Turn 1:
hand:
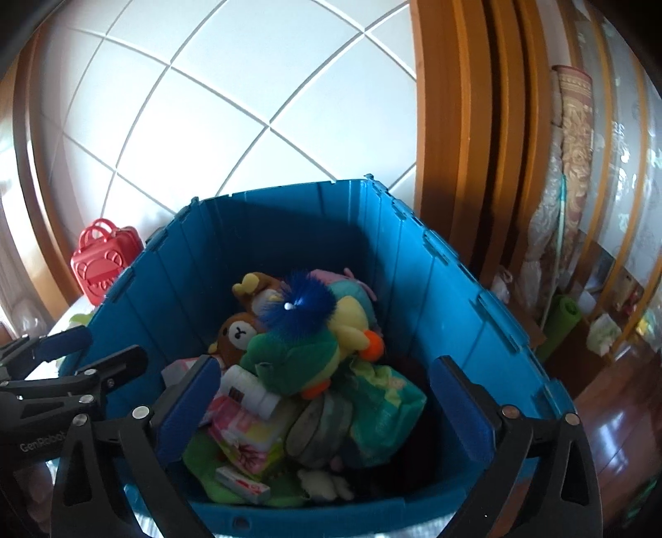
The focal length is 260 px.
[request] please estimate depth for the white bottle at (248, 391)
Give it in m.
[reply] 0.287 m
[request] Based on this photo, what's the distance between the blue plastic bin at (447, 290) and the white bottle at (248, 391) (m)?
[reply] 0.258 m
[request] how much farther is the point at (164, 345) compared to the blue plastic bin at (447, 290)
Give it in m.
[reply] 0.070 m
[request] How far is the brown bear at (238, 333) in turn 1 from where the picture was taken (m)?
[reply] 0.361 m
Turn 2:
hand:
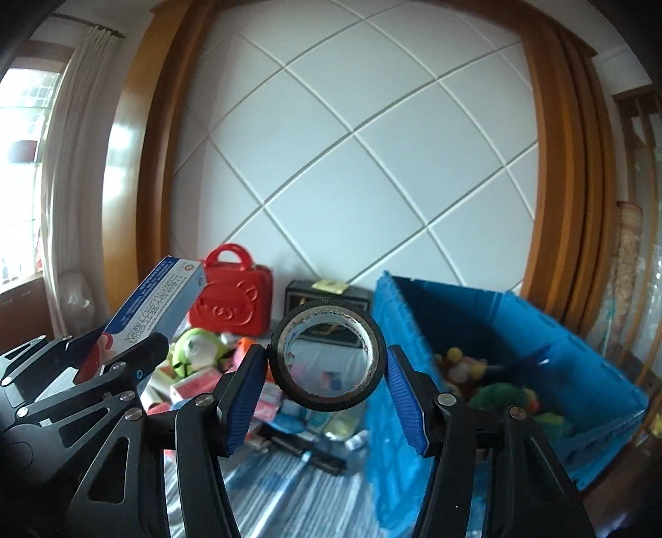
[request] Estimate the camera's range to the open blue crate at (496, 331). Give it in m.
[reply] 0.612 m
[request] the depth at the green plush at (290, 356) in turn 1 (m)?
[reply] 0.262 m
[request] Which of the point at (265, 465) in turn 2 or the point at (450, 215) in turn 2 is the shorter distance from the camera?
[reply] The point at (265, 465) in turn 2
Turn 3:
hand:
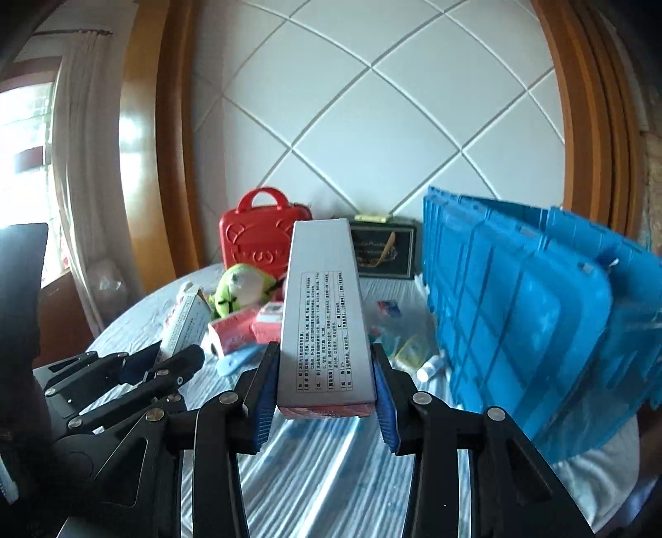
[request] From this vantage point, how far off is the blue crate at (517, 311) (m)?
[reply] 0.150 m
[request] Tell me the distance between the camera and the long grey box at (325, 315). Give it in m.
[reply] 0.119 m
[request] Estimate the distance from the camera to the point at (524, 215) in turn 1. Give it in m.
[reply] 0.671 m
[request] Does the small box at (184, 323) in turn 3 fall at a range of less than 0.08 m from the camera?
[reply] No
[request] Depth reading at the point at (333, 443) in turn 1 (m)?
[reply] 0.256 m
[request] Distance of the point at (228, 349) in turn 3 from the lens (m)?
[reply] 0.446 m
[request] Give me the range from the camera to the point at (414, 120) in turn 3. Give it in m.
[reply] 0.683 m
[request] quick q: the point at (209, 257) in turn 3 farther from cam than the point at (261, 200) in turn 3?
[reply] Yes
